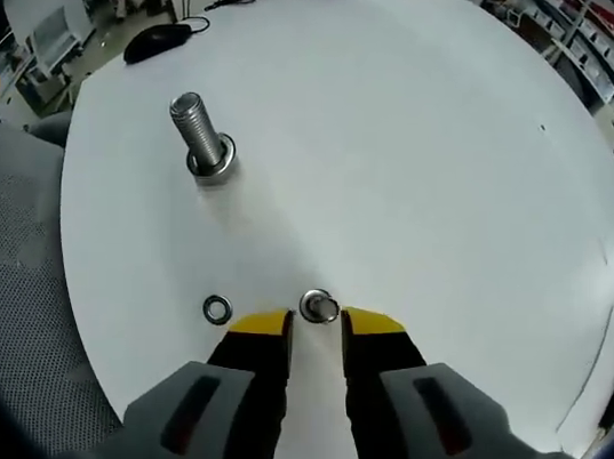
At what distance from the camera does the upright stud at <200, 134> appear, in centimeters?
12.5 cm
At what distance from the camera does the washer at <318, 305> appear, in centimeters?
13.2 cm
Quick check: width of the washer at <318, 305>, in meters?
0.023 m
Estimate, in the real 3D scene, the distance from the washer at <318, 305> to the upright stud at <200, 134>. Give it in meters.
0.120 m
